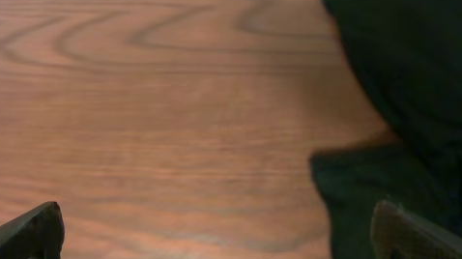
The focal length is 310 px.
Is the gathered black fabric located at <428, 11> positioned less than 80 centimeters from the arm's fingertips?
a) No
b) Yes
b
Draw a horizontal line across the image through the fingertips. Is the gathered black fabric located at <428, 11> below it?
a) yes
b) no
b
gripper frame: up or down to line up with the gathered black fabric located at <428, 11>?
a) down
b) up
b
